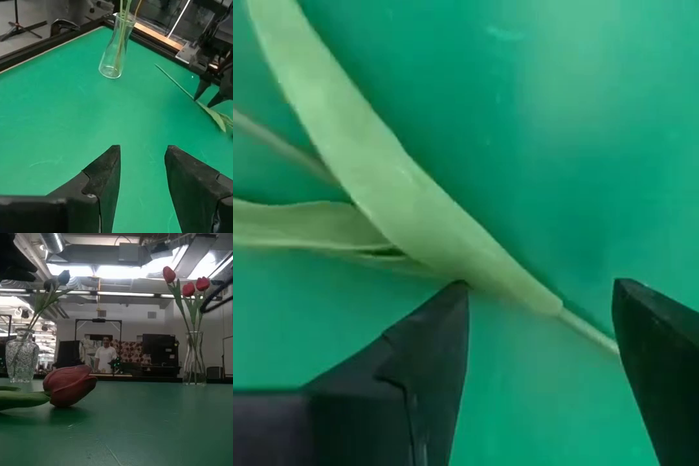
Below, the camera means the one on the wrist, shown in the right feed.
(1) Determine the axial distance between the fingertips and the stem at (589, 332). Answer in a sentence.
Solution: Along the gripper's pointing direction, the stem at (589, 332) lies ahead of the fingertips by 1.6 centimeters.
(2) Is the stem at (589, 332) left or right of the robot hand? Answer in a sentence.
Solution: Compared with the jaws, the stem at (589, 332) is off to the right.
